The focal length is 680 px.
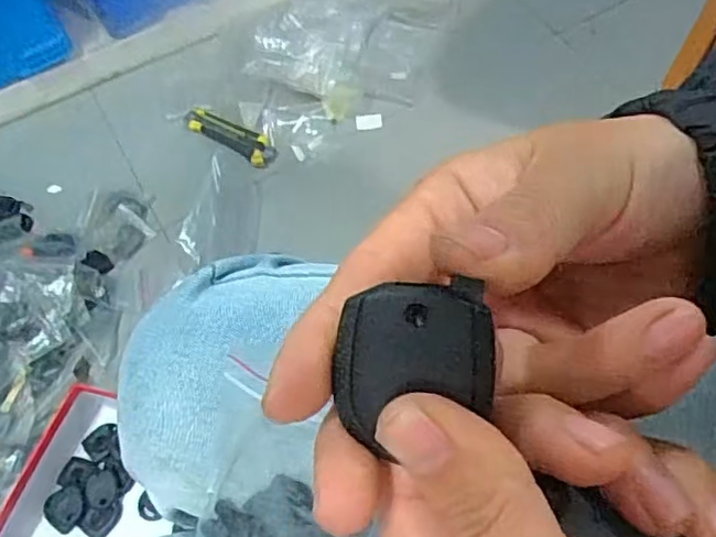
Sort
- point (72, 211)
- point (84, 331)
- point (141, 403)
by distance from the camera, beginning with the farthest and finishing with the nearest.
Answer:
point (72, 211) > point (84, 331) > point (141, 403)

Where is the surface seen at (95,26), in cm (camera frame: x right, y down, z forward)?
(-35.1, -32.3, 90.4)

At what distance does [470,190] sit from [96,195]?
2.506 ft

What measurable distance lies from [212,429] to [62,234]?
25.48 inches

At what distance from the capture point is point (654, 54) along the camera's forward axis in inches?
36.82

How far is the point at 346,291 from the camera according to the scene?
0.472ft

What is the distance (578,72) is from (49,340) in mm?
756

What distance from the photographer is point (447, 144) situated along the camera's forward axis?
2.867 feet

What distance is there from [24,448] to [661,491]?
0.683 metres

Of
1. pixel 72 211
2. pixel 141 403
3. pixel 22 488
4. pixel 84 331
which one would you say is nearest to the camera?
pixel 141 403

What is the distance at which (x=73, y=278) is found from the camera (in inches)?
28.90

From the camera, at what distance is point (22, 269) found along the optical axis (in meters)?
0.713

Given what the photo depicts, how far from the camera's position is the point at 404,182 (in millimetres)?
862

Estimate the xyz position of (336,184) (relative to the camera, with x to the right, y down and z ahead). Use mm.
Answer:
(-27, -106, 849)

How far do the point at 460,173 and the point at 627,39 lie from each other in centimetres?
89.0

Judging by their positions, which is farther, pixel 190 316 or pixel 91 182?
pixel 91 182

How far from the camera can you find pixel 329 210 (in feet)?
2.761

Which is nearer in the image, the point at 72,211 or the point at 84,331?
the point at 84,331

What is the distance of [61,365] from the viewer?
70.5cm

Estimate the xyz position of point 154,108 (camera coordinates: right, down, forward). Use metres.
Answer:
(-0.270, -0.213, 0.900)

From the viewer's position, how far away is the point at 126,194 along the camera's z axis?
82.5 cm

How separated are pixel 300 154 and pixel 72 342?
344 millimetres

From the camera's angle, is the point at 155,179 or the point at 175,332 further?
the point at 155,179
